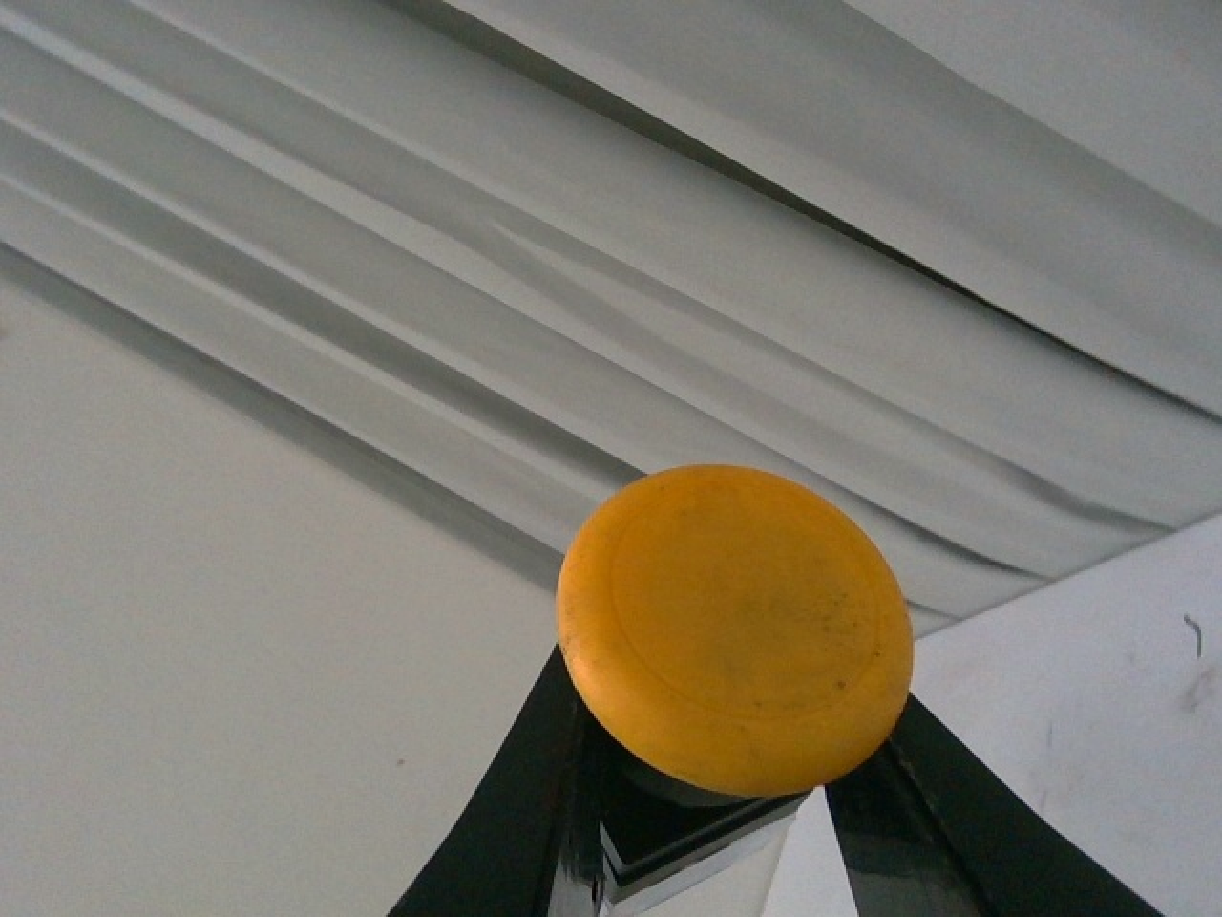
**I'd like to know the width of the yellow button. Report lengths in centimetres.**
about 3.5cm

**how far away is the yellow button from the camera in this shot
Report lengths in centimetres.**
about 7.1cm

